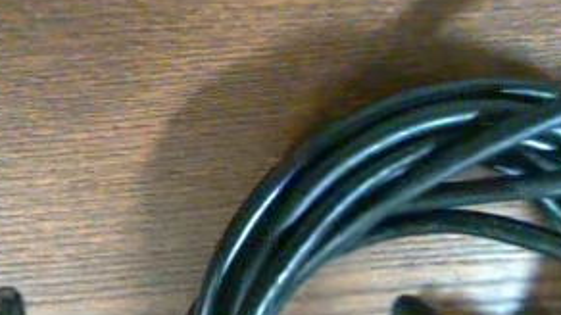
Input: How much is the distance from the coil at (446, 143) to the point at (25, 131)?
A) 6.0 inches B) 3.9 inches
Output: B
Input: How much is the distance from the point at (244, 72) to the point at (191, 273)?
A) 2.1 inches B) 3.2 inches C) 1.4 inches
Output: A
Input: How much is the distance from the point at (171, 58) to the point at (171, 47)?
Output: 0.1 inches
Input: How much is the distance from the point at (10, 244) to the point at (387, 137)?
A) 3.9 inches B) 5.8 inches C) 2.6 inches
Output: A
Input: Which sits in front relative to the camera, the coil at (446, 143) or the point at (10, 244)?
A) the coil at (446, 143) B) the point at (10, 244)
Output: A
Input: Tell me how far into the scene the point at (171, 58) sits, measured from the camera.
A) 2.0 inches B) 5.9 inches C) 4.1 inches D) 2.8 inches
Output: B
Input: Depth of the point at (244, 72) from the viewer?
A) 13.0 inches B) 8.8 inches C) 5.9 inches D) 19.3 inches
Output: C
Input: Depth reading at the point at (171, 47)?
A) 2.7 inches B) 3.9 inches C) 5.8 inches D) 8.7 inches
Output: C
